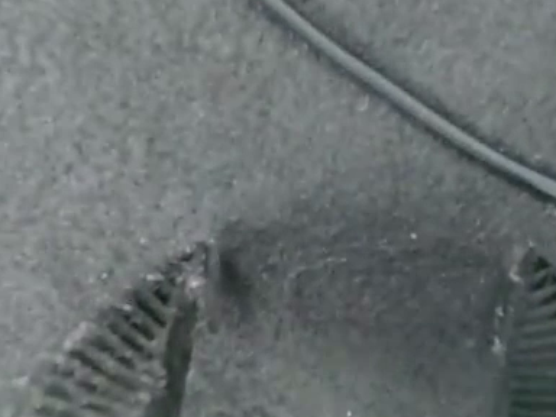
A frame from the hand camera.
| d_depth(the surface at [500, 236], the surface at [154, 393]) (cm) | 3.5 |
| spatial distance the surface at [296, 246] to the surface at [154, 393] (cm) | 4.6 |
| camera-to-surface at [296, 246] distance (cm) | 12.9 |
